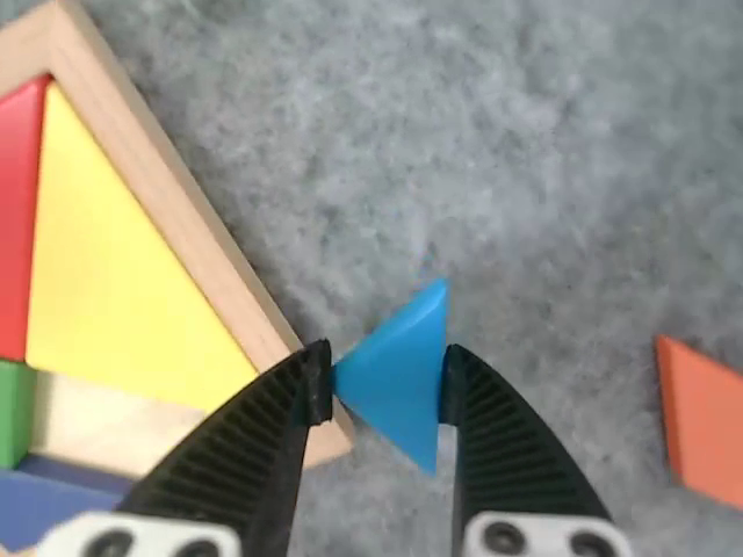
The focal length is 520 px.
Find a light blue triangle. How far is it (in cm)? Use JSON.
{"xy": [395, 378], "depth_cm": 11.8}
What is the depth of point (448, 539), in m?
0.169
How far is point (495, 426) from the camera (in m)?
0.097
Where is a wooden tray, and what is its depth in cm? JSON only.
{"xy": [175, 196], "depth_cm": 11.3}
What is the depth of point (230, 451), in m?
0.090
